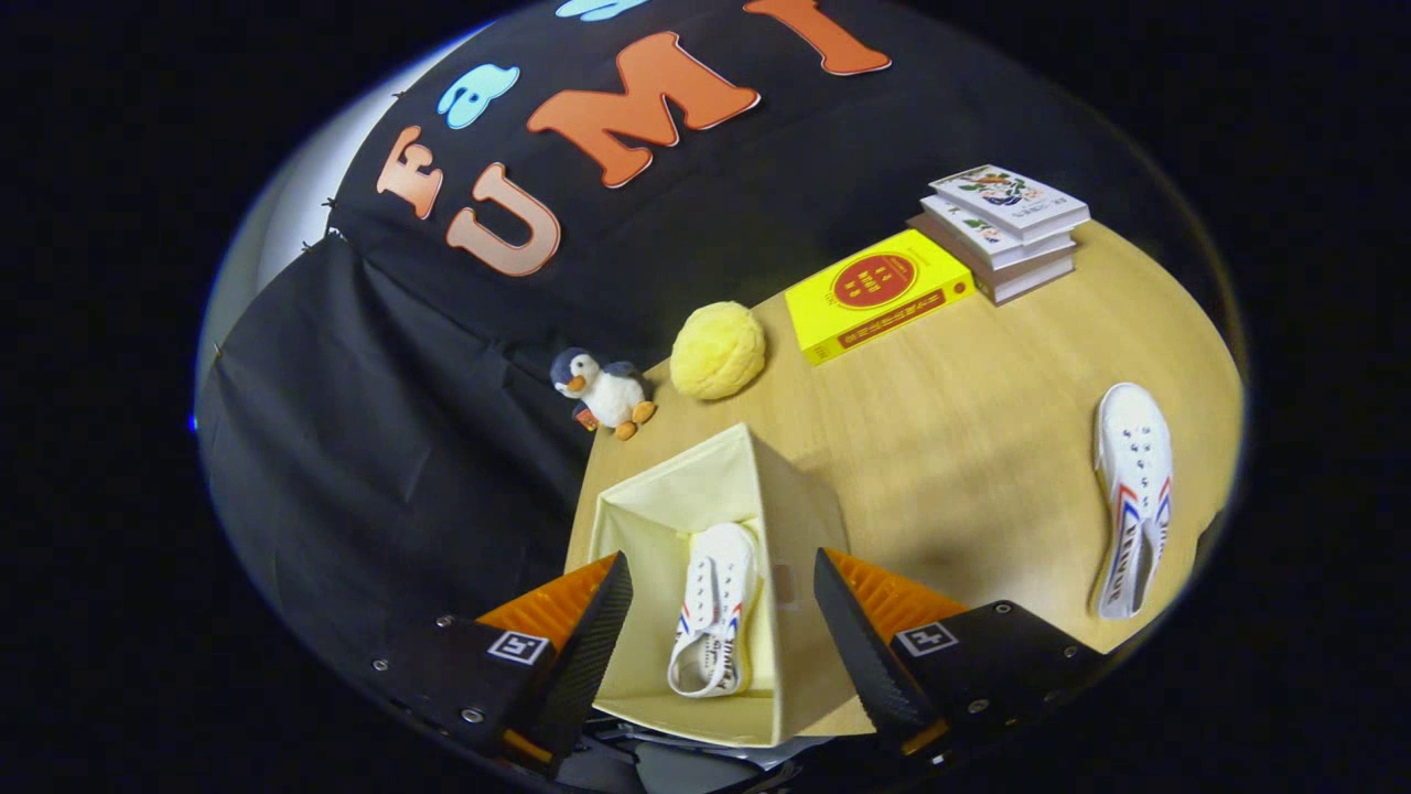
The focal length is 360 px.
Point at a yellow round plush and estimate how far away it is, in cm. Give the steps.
Location: (718, 351)
Opposite edges: (672, 350), (764, 350)
Apparent size = 764 - 672 = 92 px
Actual size ≈ 13.2 cm
Depth = focal length * actual size / apparent size = 360 * 13.2 / 92 = 51.7 cm
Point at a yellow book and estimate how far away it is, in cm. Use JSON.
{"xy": [898, 279], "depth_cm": 41.4}
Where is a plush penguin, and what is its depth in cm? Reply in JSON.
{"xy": [595, 384], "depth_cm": 63.4}
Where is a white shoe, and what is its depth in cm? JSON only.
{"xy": [712, 621], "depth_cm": 27.4}
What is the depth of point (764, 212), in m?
0.572
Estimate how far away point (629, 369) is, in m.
0.664
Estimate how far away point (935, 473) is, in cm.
28.4
